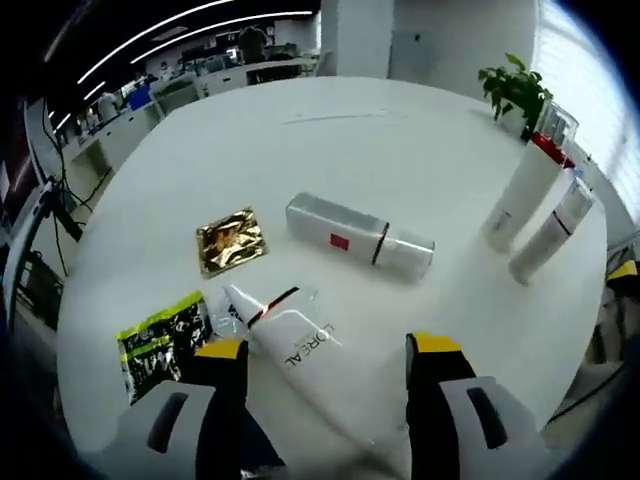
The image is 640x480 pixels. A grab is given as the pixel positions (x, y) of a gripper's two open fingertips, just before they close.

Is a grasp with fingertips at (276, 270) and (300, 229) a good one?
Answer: No

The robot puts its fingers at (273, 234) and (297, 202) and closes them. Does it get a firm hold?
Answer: No

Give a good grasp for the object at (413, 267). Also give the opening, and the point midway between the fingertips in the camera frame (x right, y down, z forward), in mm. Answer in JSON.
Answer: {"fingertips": [[373, 290], [392, 223]], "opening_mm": 70, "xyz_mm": [49, 10, 167]}

